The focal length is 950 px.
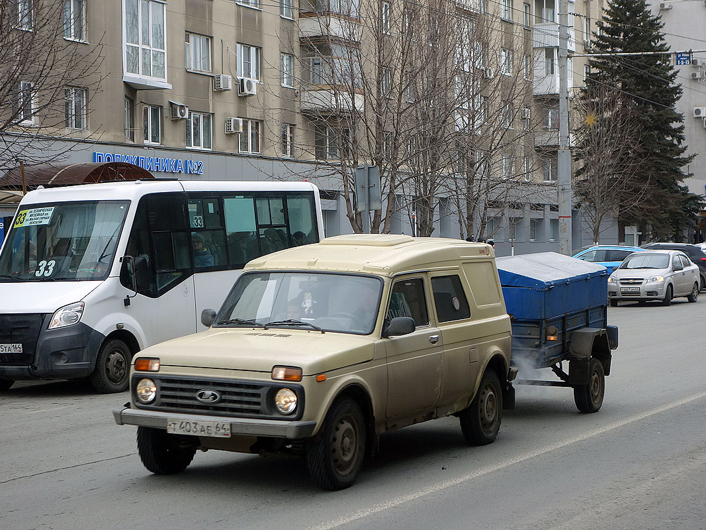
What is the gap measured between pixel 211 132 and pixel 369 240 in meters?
26.5

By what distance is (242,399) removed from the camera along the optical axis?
6.23 meters

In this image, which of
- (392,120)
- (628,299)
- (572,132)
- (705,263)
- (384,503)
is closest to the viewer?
(384,503)

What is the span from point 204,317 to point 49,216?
236 inches

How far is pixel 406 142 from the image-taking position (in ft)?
78.5

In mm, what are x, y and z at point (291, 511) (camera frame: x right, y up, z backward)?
(-391, -1564, -6055)

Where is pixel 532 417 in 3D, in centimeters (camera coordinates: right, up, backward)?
(187, -158, -986)

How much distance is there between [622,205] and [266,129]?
19.8 m

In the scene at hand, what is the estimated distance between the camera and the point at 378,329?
6944 millimetres

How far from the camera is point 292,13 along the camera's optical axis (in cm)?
3612

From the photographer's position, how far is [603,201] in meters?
43.6

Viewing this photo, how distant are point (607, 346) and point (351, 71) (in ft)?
44.8

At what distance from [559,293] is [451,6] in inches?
662

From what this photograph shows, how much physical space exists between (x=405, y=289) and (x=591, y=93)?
39.3 meters

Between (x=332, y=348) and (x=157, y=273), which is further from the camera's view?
(x=157, y=273)

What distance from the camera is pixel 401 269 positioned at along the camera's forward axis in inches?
290

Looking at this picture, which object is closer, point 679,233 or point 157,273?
point 157,273

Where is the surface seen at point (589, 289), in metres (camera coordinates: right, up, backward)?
(2.57, -0.26, -10.29)

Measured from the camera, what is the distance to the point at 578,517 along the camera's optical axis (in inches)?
235

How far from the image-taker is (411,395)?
283 inches

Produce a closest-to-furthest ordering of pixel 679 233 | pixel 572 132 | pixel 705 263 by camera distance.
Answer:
1. pixel 705 263
2. pixel 572 132
3. pixel 679 233

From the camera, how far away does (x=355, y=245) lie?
25.8 feet
